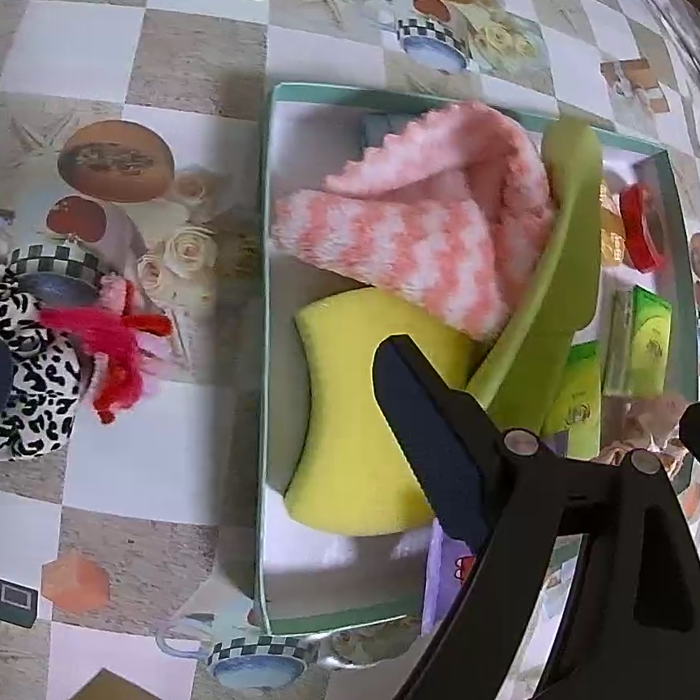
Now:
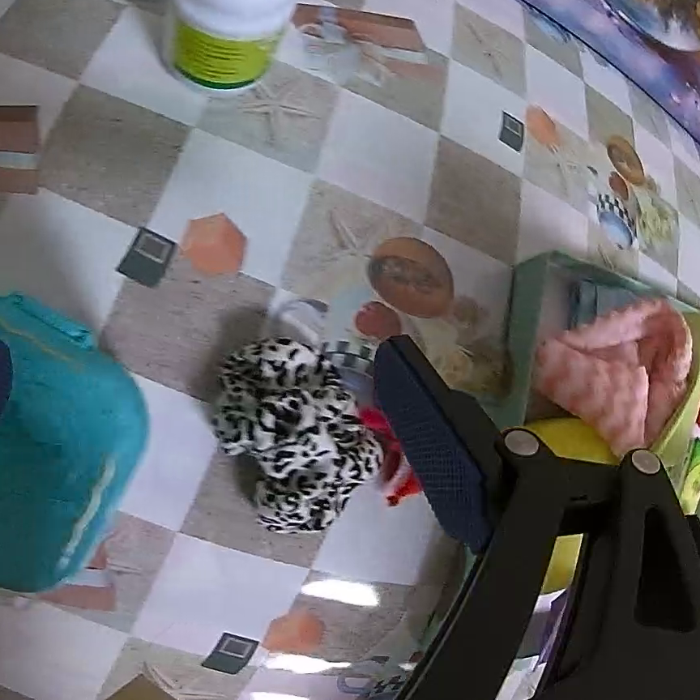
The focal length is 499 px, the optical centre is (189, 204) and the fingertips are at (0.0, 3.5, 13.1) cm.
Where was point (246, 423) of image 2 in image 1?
out of view
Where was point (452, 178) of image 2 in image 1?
[162, 47]
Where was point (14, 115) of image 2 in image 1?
out of view
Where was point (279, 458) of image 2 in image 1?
out of view
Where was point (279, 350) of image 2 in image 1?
out of view
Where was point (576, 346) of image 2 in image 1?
[344, 191]
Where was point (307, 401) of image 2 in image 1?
out of view
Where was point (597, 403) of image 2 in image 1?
[384, 260]
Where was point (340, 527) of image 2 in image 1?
[77, 455]
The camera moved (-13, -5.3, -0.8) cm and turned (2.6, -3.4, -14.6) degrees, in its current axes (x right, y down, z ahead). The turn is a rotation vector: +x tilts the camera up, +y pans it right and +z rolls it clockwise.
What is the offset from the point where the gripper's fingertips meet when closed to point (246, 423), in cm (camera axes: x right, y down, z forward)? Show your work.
In image 1: out of view, so can't triangulate
Depth by eye ≈ 17.8 cm
Right of the camera ≈ 2.2 cm
Down from the camera ≈ 8.4 cm
Offset = (right, down, depth) - fingertips = (2.2, 8.4, 17.8) - (0.0, 3.5, 13.1) = (2.2, 4.9, 4.7) cm
Would the fingertips close on that exact spot? no
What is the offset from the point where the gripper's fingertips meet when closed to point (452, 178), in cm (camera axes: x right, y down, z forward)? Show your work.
In image 1: (162, 47)
Lens distortion: too large to triangulate
Depth by eye ≈ 25.6 cm
Right of the camera ≈ 15.0 cm
Down from the camera ≈ -1.5 cm
Offset = (right, down, depth) - fingertips = (15.0, -1.5, 25.6) - (0.0, 3.5, 13.1) = (15.0, -5.0, 12.5) cm
Would the fingertips close on that exact spot? no
